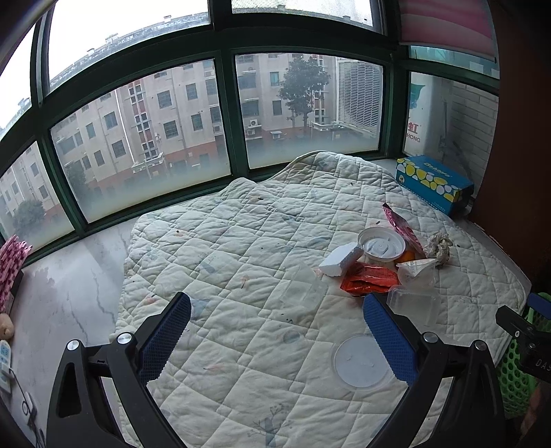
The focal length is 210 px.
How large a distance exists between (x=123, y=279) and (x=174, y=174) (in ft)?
1.159

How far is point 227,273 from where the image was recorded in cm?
36.2

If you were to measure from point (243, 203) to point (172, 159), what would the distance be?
273mm

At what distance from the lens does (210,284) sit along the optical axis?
1.135ft

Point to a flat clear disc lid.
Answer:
(362,362)

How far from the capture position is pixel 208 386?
0.212m

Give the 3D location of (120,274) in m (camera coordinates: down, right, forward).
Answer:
(0.092, -0.355, 0.386)

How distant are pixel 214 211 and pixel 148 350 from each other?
1.570ft

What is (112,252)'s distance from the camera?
17.49 inches

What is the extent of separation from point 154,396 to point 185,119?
0.632m

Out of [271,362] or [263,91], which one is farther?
[263,91]

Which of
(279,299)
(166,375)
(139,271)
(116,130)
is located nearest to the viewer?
(166,375)

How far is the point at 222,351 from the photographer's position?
0.253 meters

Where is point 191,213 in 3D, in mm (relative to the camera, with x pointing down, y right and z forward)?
(-56, -217, 521)

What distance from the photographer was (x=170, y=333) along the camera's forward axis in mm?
83

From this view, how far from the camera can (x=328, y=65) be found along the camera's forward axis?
50.9cm

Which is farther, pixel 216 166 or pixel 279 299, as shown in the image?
pixel 216 166

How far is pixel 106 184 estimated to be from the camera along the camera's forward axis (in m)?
0.503
